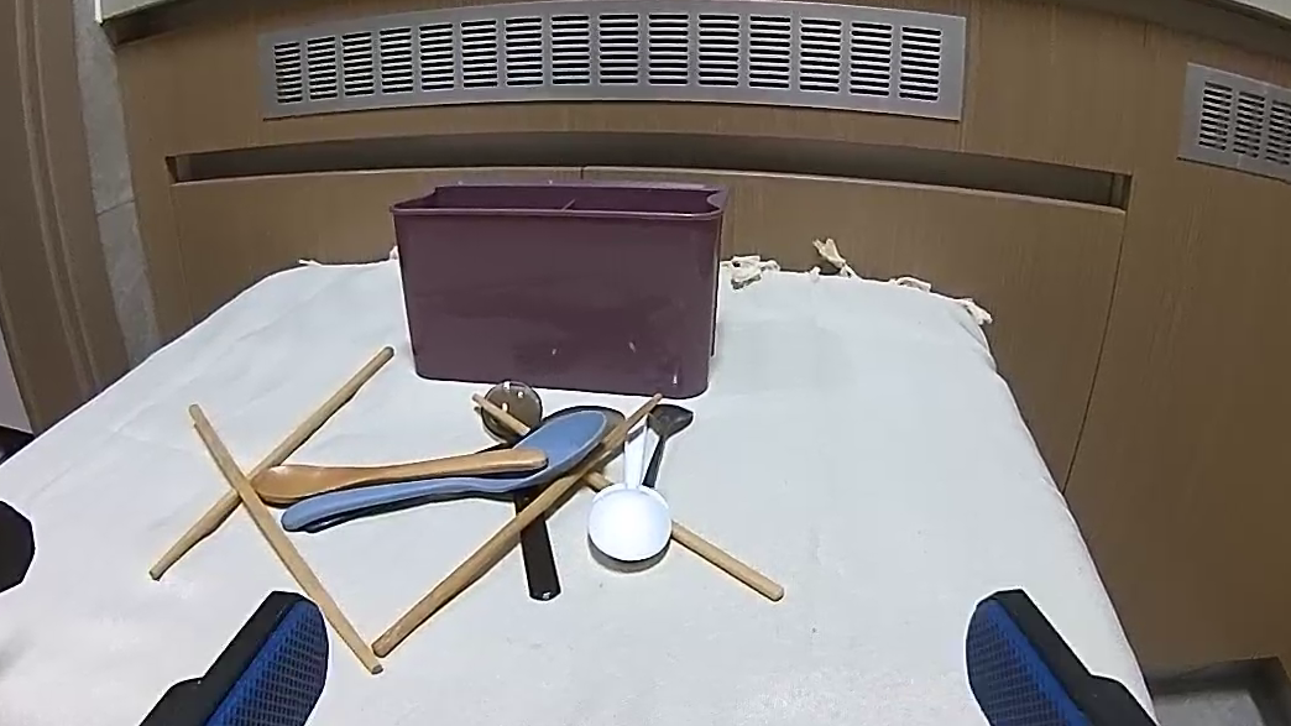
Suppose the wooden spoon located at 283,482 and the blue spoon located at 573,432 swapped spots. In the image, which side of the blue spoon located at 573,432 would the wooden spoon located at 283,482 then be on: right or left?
right
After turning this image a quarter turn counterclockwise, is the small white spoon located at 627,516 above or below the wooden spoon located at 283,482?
above
